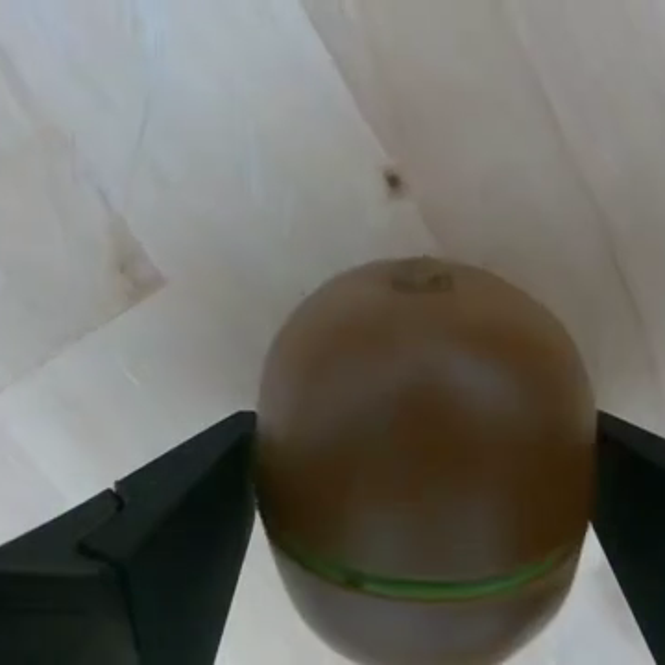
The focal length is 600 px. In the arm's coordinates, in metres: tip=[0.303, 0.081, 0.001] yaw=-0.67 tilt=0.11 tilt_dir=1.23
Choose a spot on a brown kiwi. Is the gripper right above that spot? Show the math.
Brown kiwi: at (422, 444)
Spot straight below the gripper: (424, 443)
Gap right in the image ≈ -0.001 m
Gap up in the image ≈ 0.009 m
Image right, in the arm's axes = (cos(yaw), sin(yaw)) = (cos(-0.67), sin(-0.67)) = (0.784, -0.621)
Image up, in the arm's axes = (-sin(yaw), cos(yaw)) = (0.621, 0.784)
Move = gap right × image right + gap up × image up = -0.001 × (0.784, -0.621) + 0.009 × (0.621, 0.784) = (0.005, 0.008) m
New position = tip + move = (0.303, 0.081) + (0.005, 0.008) = (0.308, 0.089) m
Distance to move = √(0.005² + 0.008²) = 0.009 m
Lined up (within 0.02 m)? 0.009 < 0.02, so yes
